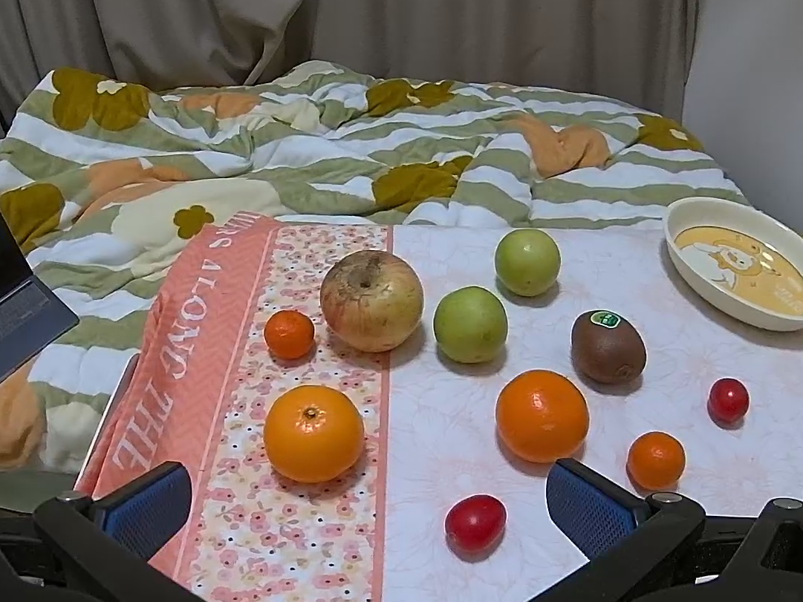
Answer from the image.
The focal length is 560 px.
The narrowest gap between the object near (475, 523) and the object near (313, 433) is 6.1 centimetres.
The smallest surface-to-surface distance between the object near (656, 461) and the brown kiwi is 5.5 centimetres.
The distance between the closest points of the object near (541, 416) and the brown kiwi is 4.6 centimetres.
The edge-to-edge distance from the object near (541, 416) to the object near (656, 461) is 3.1 centimetres.
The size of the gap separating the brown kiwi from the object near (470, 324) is 4.9 centimetres.
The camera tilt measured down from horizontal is 40°.
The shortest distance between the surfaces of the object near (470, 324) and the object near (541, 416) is 4.5 centimetres.
